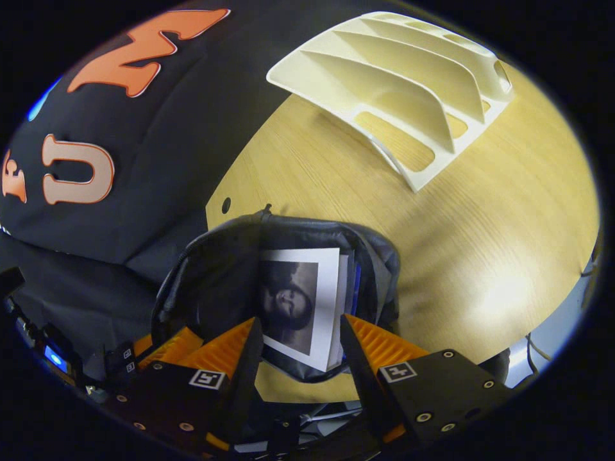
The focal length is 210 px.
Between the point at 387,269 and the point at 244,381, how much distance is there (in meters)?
0.211

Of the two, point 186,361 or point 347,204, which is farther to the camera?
point 347,204

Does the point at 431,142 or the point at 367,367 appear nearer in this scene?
the point at 367,367

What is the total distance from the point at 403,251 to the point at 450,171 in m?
0.137

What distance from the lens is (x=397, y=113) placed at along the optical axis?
0.854ft

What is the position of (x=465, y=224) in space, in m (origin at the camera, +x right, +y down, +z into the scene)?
(0.191, -0.010, 0.195)

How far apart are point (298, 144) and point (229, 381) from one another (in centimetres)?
46.2

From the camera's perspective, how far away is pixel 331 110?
0.546 ft

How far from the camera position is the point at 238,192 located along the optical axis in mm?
563

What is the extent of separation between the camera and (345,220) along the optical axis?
0.314m

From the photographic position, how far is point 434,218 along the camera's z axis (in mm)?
224

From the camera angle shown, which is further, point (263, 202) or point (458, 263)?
point (263, 202)

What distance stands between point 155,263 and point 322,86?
0.979 metres

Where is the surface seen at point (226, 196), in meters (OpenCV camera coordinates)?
(-0.254, -0.124, 0.610)

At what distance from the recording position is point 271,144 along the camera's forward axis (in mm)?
491

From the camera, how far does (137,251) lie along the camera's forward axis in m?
0.687

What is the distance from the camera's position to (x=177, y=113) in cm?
36.9
